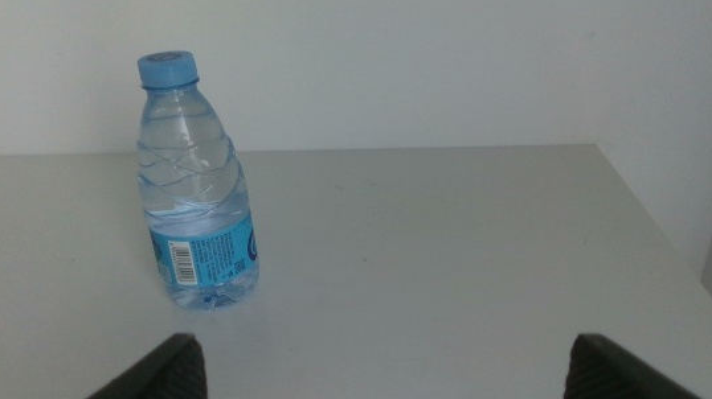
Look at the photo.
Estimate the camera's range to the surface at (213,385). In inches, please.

Approx. 13.3 inches

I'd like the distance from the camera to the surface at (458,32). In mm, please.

Approx. 574 millimetres

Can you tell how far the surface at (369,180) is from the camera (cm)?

Approx. 58.5 centimetres

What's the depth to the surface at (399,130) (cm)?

Approx. 62.5 centimetres

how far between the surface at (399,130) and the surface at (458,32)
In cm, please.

Approx. 11.3 centimetres

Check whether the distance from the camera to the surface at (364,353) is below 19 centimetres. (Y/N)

N

